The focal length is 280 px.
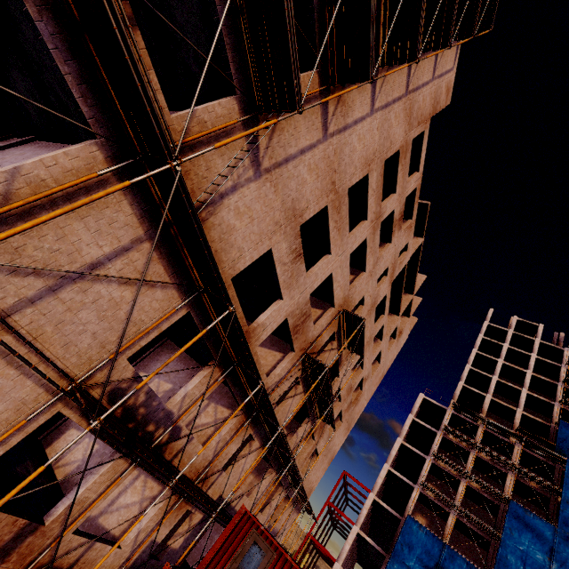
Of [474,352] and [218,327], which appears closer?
[218,327]

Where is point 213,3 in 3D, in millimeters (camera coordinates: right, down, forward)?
(-1694, -6746, 6820)

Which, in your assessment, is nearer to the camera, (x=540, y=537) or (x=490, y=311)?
(x=540, y=537)

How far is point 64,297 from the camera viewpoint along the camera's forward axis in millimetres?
6355

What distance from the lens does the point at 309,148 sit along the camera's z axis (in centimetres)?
1105

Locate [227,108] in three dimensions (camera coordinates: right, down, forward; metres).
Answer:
(-1.59, -4.86, 7.88)

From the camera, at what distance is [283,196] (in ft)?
35.4

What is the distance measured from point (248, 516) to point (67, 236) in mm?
12656

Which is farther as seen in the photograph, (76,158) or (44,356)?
(44,356)

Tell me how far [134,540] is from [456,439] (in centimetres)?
4574

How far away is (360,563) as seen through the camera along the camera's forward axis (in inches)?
1879

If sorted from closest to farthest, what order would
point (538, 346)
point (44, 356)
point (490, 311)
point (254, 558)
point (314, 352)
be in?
1. point (44, 356)
2. point (254, 558)
3. point (314, 352)
4. point (538, 346)
5. point (490, 311)

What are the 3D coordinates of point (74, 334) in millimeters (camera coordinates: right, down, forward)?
(-4997, 1194, 6762)

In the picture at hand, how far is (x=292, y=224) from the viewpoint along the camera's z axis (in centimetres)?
1173

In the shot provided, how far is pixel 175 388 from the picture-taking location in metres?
15.6

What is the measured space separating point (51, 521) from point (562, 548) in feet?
144

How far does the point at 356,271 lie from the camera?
67.7ft

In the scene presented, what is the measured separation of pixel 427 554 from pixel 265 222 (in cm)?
3859

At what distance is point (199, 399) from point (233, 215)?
6776mm

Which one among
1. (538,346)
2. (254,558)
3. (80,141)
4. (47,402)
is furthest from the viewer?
(538,346)

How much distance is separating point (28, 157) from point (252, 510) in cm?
2065

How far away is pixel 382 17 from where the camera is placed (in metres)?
11.9

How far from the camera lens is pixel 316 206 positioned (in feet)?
41.6
